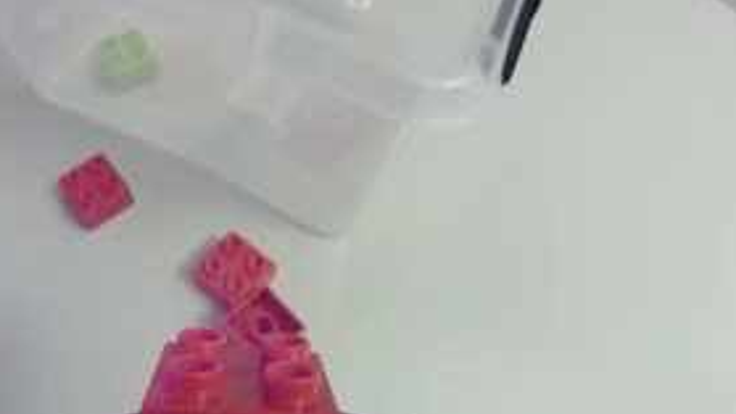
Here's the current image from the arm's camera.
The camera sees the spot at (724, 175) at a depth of 43.7 cm.
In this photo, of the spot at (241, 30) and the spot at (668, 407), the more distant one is the spot at (668, 407).
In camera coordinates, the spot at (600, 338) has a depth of 34.7 cm.
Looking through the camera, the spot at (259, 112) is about 25.0 cm away.
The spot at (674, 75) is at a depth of 47.8 cm.
